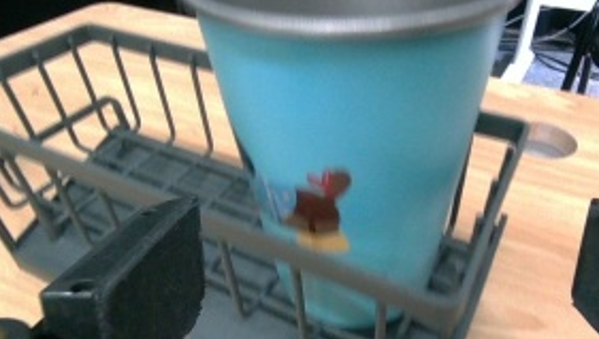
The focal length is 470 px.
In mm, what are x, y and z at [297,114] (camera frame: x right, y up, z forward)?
(0, 12, 104)

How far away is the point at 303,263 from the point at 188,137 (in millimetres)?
255

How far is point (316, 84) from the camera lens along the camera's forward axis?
0.321ft

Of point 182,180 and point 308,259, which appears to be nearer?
point 308,259

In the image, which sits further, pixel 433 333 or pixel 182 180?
pixel 182 180

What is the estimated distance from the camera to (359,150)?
10.8cm

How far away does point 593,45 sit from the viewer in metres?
0.883

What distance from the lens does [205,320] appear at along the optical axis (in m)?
0.205

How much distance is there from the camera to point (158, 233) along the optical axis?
0.246 ft

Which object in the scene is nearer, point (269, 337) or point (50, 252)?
point (269, 337)

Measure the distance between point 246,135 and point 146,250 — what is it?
0.185 feet

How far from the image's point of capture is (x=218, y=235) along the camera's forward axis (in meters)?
0.138

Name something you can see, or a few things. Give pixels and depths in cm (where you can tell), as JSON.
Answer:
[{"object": "wire rack", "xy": [50, 137]}, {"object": "blue cup", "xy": [361, 126], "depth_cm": 10.3}]

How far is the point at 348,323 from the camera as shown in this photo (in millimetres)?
159

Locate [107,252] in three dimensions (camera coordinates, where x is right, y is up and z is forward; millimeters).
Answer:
(-28, -12, 70)

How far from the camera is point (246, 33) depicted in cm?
9.6

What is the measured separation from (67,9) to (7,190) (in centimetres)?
114.1

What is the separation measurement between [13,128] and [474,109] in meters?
0.381
